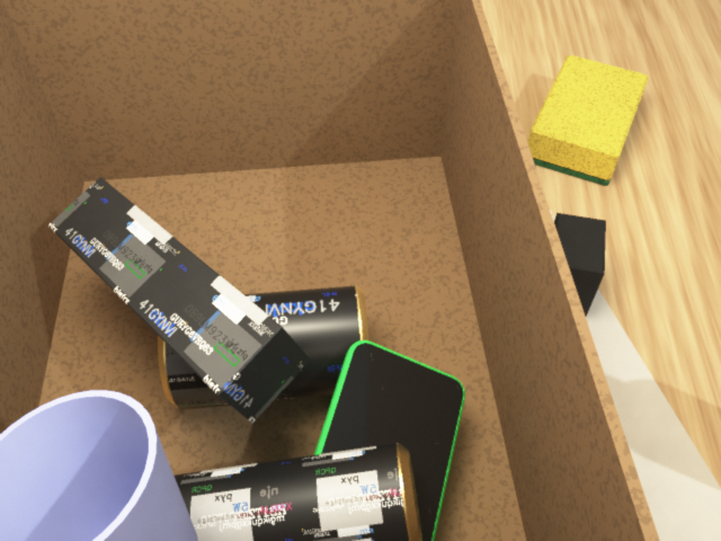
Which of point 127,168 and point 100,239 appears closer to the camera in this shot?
point 100,239

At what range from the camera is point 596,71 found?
1.998ft

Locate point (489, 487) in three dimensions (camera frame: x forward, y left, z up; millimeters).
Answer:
(423, -76, -128)

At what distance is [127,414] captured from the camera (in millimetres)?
294

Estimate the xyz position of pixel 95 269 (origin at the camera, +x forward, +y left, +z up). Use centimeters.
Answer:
(40.2, 14.8, 0.0)

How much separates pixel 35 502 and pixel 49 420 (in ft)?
0.117

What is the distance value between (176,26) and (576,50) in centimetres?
39.1

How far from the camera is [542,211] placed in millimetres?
331

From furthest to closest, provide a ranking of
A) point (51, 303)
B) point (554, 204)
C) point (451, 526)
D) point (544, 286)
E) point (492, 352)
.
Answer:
point (554, 204) → point (51, 303) → point (492, 352) → point (451, 526) → point (544, 286)

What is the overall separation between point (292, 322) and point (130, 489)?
13.1 centimetres

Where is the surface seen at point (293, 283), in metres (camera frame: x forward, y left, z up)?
(0.516, 0.048, -0.009)

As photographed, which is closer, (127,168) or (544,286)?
(544,286)

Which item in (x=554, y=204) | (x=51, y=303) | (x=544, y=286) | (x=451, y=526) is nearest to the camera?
(x=544, y=286)

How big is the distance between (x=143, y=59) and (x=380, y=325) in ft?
0.803

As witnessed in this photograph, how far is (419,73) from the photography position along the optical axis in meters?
0.525

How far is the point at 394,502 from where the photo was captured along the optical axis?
1.073 ft

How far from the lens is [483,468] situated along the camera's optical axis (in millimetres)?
430

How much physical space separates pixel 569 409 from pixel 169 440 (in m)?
0.251

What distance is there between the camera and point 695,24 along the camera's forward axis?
2.322 ft

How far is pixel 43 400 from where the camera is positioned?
0.462 metres

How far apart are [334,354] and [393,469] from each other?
0.317ft

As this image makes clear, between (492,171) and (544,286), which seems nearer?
(544,286)

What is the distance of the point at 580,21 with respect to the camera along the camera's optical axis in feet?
2.338
